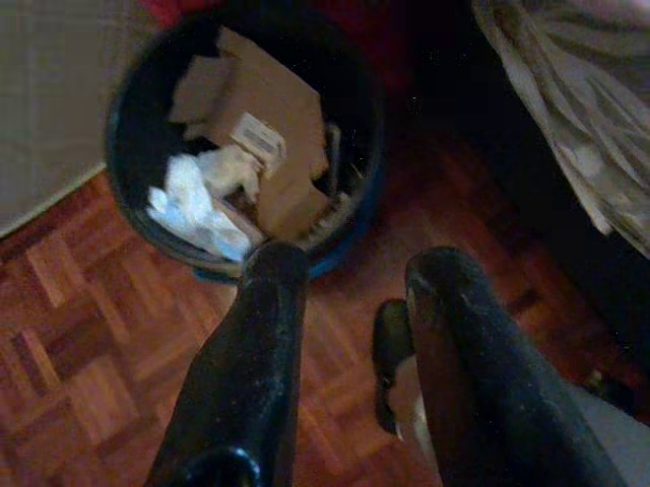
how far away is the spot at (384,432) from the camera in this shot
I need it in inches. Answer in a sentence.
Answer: The camera is separated from the spot at (384,432) by 23.9 inches.
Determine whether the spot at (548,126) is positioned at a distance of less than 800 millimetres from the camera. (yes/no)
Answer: Yes
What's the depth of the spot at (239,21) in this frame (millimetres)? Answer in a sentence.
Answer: In this image, the depth of the spot at (239,21) is roughly 425 millimetres.
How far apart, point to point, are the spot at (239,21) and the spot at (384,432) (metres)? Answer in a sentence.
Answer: The actual distance between the spot at (239,21) and the spot at (384,432) is close to 0.578 metres.
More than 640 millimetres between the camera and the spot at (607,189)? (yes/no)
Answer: No
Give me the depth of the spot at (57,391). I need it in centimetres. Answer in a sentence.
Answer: The spot at (57,391) lies at roughly 67.7 centimetres from the camera.
